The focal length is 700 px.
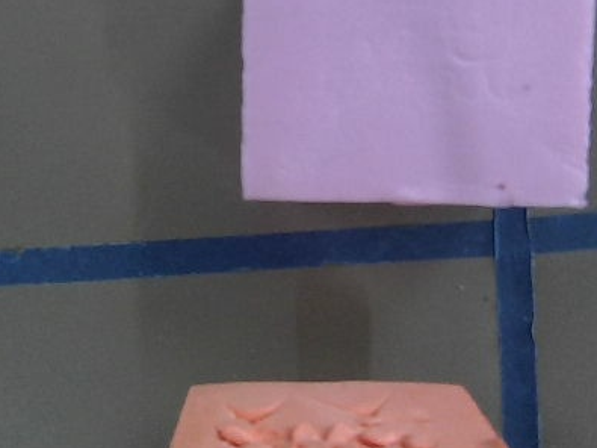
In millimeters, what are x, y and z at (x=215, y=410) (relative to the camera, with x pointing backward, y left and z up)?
(-139, 16, -37)

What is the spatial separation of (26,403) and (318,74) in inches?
5.06

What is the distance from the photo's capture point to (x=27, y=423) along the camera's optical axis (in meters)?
0.19

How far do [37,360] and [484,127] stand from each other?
135 millimetres

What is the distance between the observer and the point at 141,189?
0.611ft

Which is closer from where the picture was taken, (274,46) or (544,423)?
(274,46)

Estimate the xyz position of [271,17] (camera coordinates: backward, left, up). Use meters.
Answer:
(-0.123, 0.005, 0.037)

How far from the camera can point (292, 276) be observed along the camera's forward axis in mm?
188

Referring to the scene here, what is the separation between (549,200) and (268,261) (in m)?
0.08

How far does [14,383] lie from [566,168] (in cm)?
15.2

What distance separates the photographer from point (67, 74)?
183 mm

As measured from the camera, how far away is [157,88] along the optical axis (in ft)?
0.60

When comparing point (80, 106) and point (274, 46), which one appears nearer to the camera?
point (274, 46)

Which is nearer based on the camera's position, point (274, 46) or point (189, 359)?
point (274, 46)

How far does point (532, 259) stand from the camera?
0.615 ft

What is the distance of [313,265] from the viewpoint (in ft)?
0.62

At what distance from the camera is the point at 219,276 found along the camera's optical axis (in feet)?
0.62

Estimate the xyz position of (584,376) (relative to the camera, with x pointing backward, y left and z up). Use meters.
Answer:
(-0.191, -0.076, -0.040)

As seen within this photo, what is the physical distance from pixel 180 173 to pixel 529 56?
0.10 m

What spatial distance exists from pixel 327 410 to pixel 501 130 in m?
0.06

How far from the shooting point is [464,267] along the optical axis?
0.616ft
